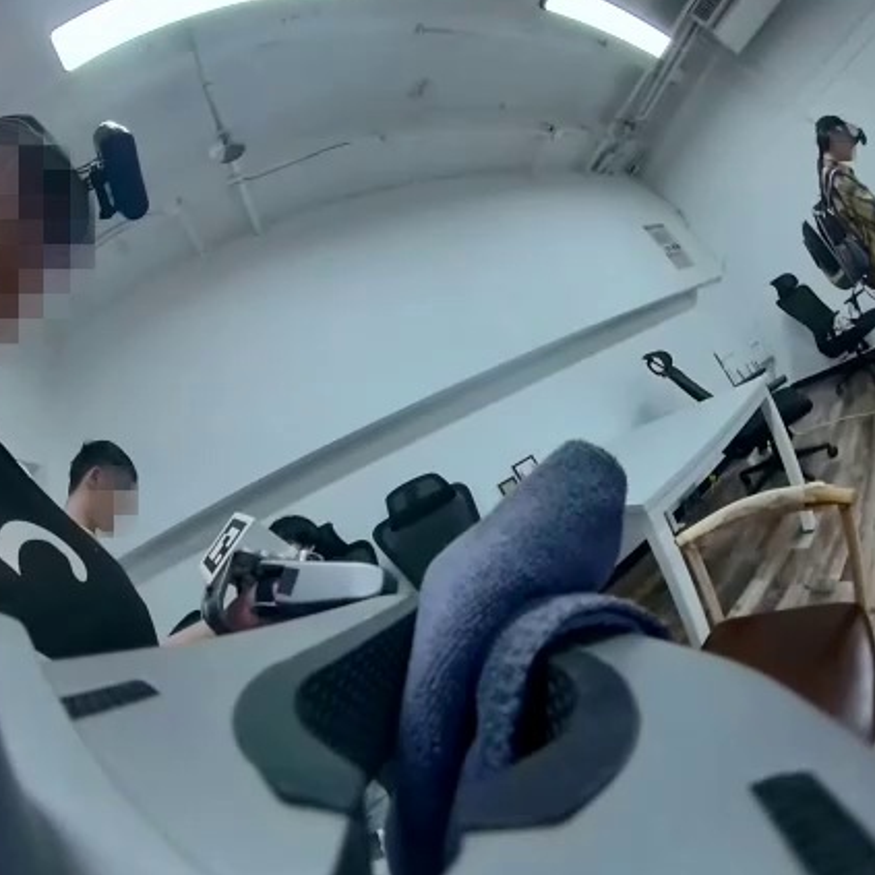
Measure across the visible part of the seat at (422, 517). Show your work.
Actual size: about 45.8 cm
Edges: (388, 558), (452, 484)
Size in the image = sqrt((452 - 388)^2 + (558 - 484)^2) = 98 px
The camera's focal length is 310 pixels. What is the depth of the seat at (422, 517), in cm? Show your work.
Depth = focal length * actual size / size in the image = 310 * 45.8 / 98 = 144.9 cm
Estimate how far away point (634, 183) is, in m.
2.58
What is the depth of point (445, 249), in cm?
179.1
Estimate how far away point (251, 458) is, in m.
1.33
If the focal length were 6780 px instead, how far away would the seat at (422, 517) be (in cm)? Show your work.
Depth = focal length * actual size / size in the image = 6780 * 45.8 / 98 = 3168.6 cm
